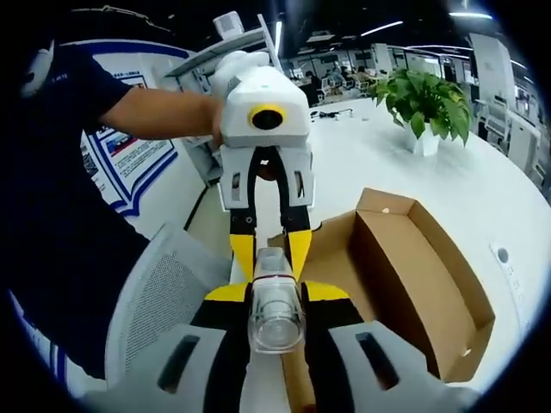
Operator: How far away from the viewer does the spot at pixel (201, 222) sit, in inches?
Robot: roughly 76.0 inches
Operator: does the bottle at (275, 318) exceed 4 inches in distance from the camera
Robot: no
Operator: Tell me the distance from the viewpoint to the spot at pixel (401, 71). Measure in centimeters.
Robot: roughly 33.2 centimeters
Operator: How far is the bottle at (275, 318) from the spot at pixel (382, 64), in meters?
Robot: roughly 6.643 meters
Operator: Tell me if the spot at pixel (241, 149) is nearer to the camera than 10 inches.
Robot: yes
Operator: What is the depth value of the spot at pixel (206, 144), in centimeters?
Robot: roughly 259.1 centimeters
